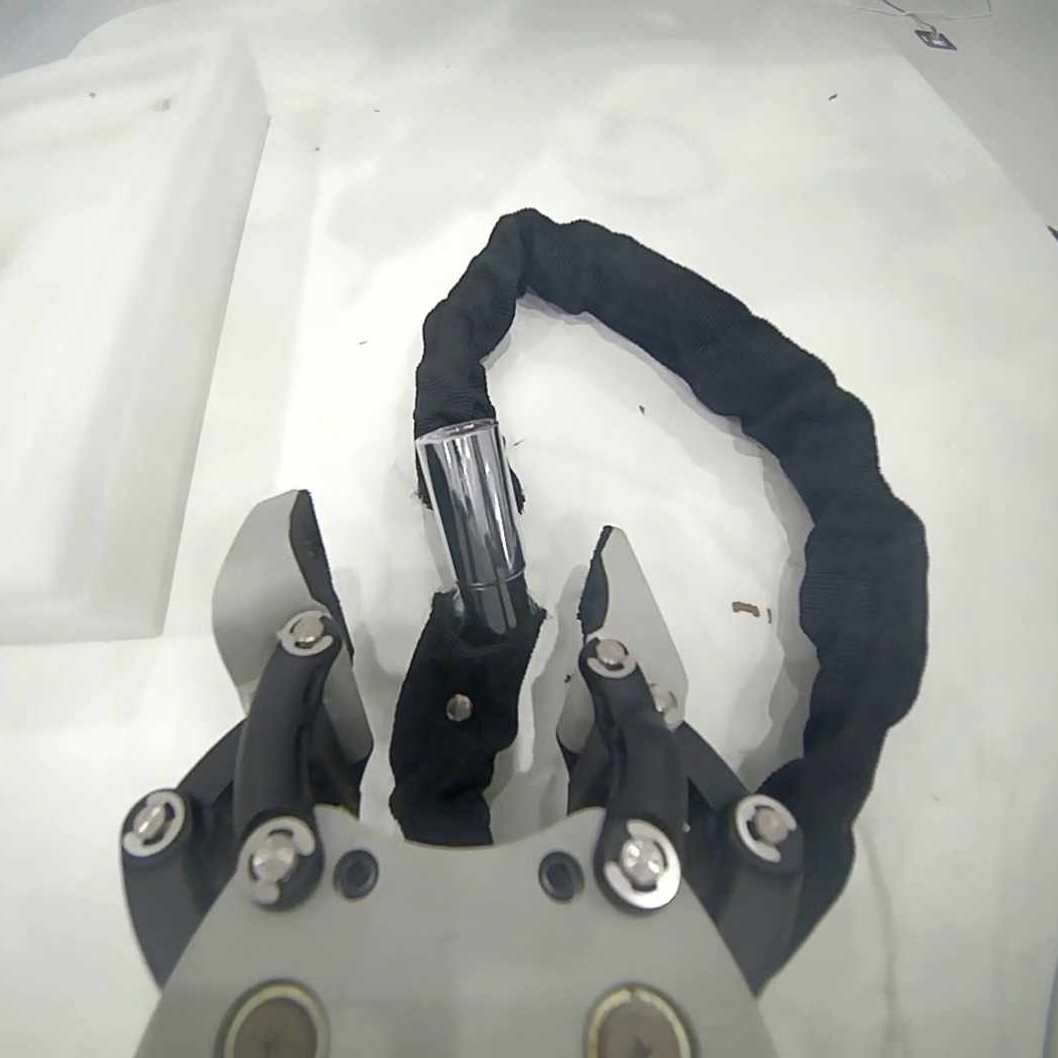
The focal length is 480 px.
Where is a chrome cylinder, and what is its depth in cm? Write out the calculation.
Position in the image: (463, 461)
Edges: (455, 425), (504, 633)
Size in the image = sqrt((504 - 455)^2 + (633 - 425)^2) = 214 px
Real size: about 5.0 cm
Depth = focal length * real size / size in the image = 480 * 5.0 / 214 = 11.2 cm
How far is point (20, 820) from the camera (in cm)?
12.7
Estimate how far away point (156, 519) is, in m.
0.151
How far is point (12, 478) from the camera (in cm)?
12.8
